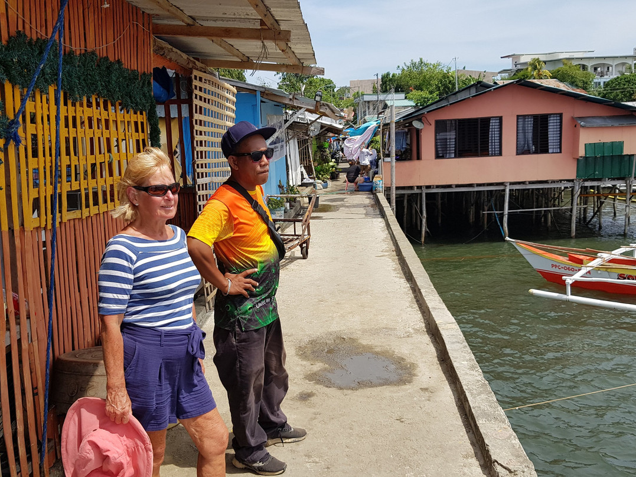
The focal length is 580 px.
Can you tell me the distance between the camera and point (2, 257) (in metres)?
2.92

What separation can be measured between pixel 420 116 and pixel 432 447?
55.3ft

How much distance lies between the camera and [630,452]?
23.1ft

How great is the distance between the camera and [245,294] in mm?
3059

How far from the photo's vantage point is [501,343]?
10912mm

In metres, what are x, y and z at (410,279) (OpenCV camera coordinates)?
(1.32, 0.59, 8.29)

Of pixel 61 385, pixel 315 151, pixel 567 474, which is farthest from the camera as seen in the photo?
pixel 315 151

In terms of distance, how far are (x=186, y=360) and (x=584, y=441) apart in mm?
6448

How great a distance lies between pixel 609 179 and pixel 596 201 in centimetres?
806

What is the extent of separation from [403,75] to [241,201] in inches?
3101

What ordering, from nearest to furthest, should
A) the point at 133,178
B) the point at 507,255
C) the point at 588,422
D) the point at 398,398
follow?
the point at 133,178 → the point at 398,398 → the point at 588,422 → the point at 507,255

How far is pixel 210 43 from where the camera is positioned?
6.50m

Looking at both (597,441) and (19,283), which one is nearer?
(19,283)

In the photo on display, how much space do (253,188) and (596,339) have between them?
9953 millimetres

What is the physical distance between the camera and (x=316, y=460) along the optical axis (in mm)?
3494

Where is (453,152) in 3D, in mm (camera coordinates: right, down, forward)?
(4573, -2905, 19560)

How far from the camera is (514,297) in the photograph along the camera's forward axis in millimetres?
14060

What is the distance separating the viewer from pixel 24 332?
2950mm

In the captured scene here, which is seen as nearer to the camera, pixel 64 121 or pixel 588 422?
pixel 64 121

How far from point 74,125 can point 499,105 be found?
1747 cm

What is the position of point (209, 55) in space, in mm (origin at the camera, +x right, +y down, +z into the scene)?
(-1374, -2323, 7356)

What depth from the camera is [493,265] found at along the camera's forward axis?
693 inches
